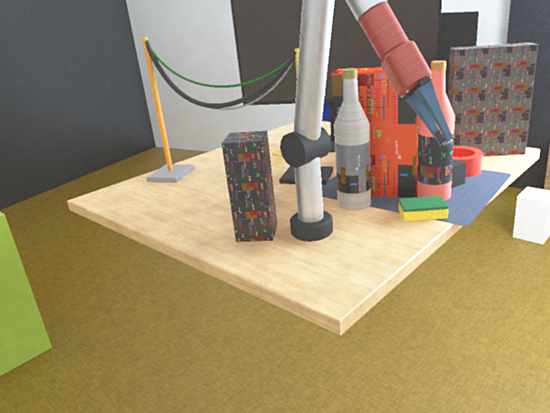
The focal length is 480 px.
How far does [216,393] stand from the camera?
6.181 feet

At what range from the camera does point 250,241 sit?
3.206 feet

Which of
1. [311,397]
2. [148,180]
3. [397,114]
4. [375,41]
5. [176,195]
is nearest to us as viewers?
[375,41]

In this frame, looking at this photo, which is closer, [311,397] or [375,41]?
[375,41]

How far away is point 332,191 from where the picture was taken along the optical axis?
1.179 metres

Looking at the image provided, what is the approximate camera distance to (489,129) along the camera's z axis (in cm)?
127.4

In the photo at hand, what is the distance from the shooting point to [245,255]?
928 mm

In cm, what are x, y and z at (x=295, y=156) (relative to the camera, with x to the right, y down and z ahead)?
(3.9, -9.4, 89.1)

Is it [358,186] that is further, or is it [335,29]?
[335,29]

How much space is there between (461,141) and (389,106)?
379mm

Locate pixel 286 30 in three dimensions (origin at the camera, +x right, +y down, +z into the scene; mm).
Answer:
(34, -523, 1432)

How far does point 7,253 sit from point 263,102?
1.278 m

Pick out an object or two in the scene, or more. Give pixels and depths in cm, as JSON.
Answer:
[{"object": "bottle", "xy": [352, 148], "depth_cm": 100.6}, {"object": "sponge", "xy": [422, 208], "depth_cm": 97.1}, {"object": "box", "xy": [492, 96], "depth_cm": 123.9}]

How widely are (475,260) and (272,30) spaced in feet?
5.777

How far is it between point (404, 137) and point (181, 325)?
162.8 centimetres

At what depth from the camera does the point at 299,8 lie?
139.8 centimetres

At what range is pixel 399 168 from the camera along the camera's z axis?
1.076m

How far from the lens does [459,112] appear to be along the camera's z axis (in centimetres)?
126.7
